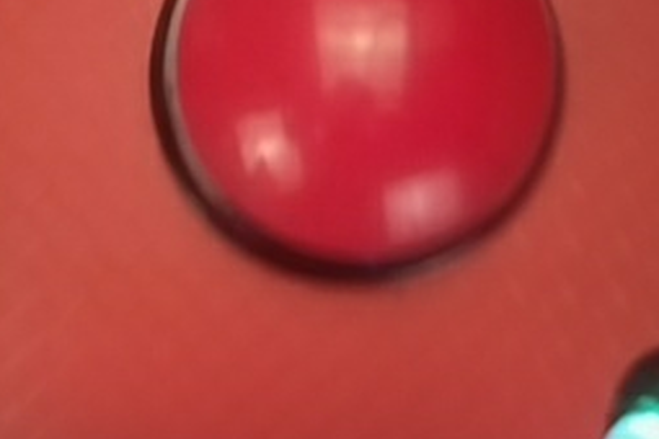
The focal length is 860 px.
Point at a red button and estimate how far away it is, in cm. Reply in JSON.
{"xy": [363, 47], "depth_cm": 15.9}
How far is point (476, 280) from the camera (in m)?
0.195
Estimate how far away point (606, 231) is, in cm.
19.5
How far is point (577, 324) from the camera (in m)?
0.195
